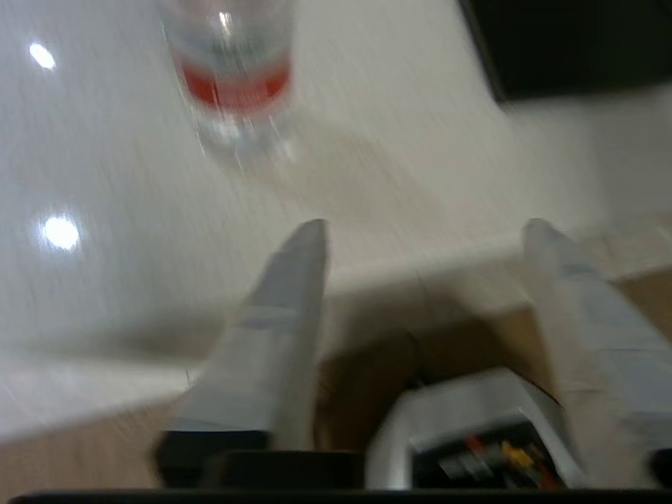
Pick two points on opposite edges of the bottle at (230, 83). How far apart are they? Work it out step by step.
Actual size ≈ 6.0 cm
Opposite edges: (181, 83), (290, 83)
Apparent size = 290 − 181 = 109 px
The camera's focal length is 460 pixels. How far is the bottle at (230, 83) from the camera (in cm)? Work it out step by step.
Distance = focal length × actual size ÷ apparent size = 460 × 6.0 ÷ 109 = 25.3 cm
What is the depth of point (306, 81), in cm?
35.3
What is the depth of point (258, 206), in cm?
31.7
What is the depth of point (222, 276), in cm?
29.8
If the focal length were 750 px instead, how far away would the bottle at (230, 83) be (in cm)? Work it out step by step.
Distance = focal length × actual size ÷ apparent size = 750 × 6.0 ÷ 109 = 41.3 cm
